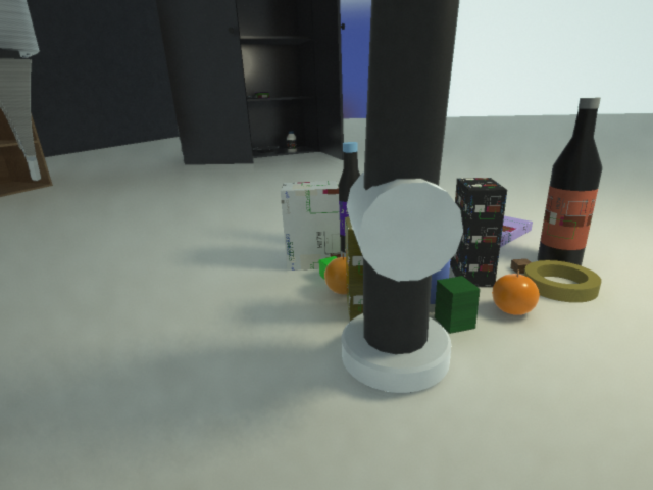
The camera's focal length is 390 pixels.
how far between the block located at 456,304 and the box located at 480,230
A. 0.61 m
B. 1.19 m
C. 0.32 m
D. 0.16 m

D. 0.16 m

how far is the spot at pixel 563,190 from the spot at pixel 395,343 in real life
A. 0.46 m
B. 0.30 m

A. 0.46 m

Which is the more distant of the box located at 480,230 and the block located at 456,304?
A. the box
B. the block

A. the box

For the log: distance between the spot at pixel 333,264 and the spot at pixel 628,347?
A. 0.20 m
B. 0.04 m
C. 0.42 m
D. 0.09 m

C. 0.42 m

Let me know the depth of the spot at pixel 628,347.
A. 0.28 m
B. 0.51 m

B. 0.51 m

